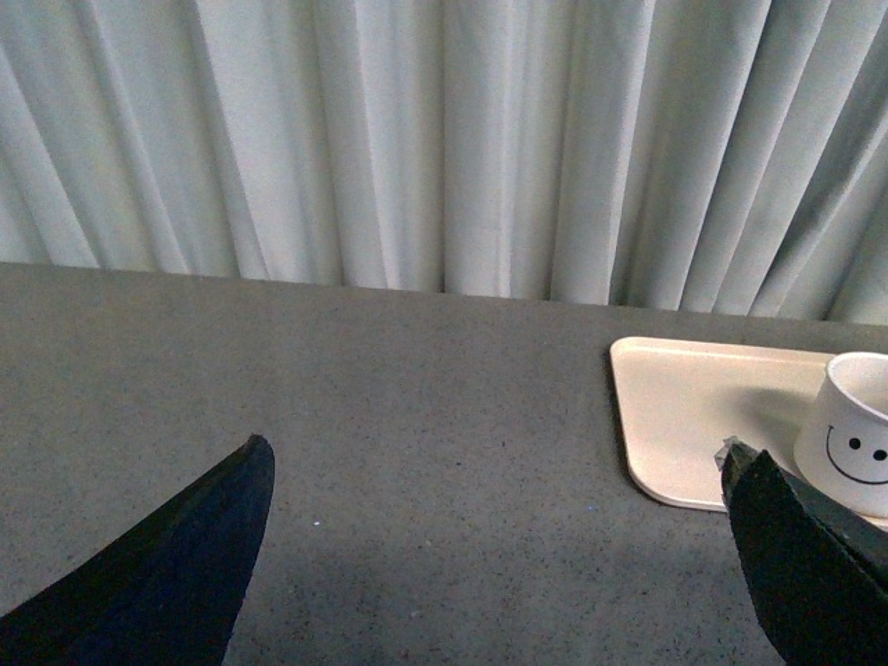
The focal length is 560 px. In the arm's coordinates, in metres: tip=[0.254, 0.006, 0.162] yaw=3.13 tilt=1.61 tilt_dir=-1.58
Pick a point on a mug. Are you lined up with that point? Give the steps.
Mug: pixel (840, 450)
Where the gripper would land if it went straight down: below the image
Gap right in the image ≈ 0.274 m
Gap up in the image ≈ 0.223 m
Image right, in the arm's axes = (cos(yaw), sin(yaw)) = (cos(3.13), sin(3.13)) = (-1.000, 0.012)
Image up, in the arm's axes = (-sin(yaw), cos(yaw)) = (-0.012, -1.000)
Move = gap right * image right + gap up * image up = 0.274 * (-1.000, 0.012) + 0.223 * (-0.012, -1.000) = (-0.277, -0.220) m
Goal = tip + move = (0.254, 0.006) + (-0.277, -0.220) = (-0.023, -0.214) m
Length of the move = sqrt((-0.277)^2 + (-0.220)^2) = 0.354 m
Lined up (within 0.02 m)? 0.354 >= 0.02, so no
